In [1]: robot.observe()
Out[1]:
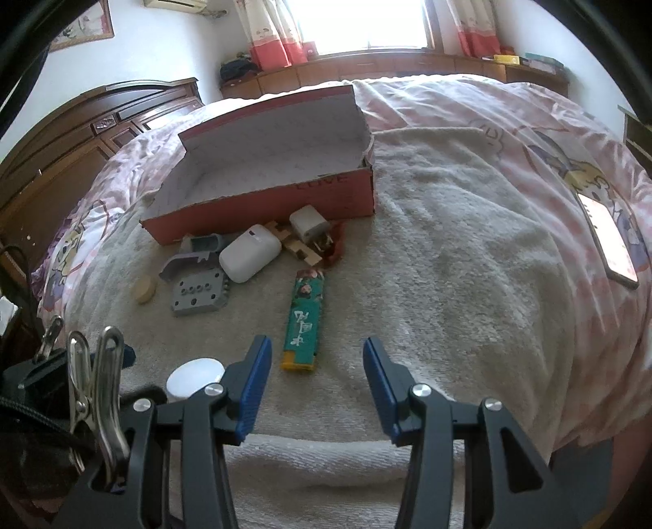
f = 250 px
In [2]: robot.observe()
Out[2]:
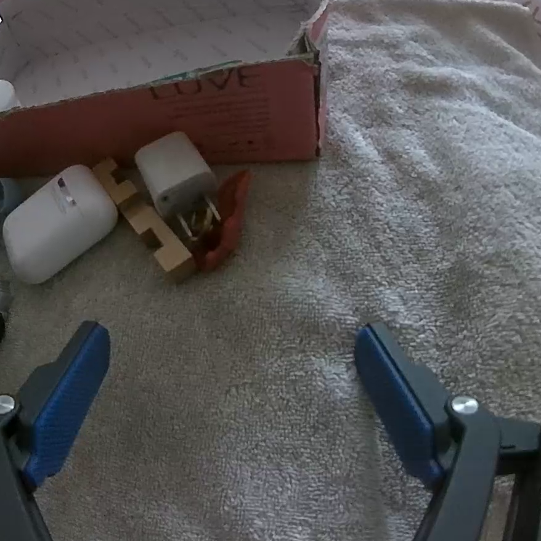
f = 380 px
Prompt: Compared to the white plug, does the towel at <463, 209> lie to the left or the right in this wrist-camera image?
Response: Right

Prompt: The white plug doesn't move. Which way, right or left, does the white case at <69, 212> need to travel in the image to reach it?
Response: Right

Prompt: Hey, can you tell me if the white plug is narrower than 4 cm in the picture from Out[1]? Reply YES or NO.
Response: YES

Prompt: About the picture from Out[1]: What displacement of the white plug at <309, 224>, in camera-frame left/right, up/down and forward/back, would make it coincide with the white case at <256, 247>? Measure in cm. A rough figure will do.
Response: Left 4 cm; down 2 cm; forward 1 cm

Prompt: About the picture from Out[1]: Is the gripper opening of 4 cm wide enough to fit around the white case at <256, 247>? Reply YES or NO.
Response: NO

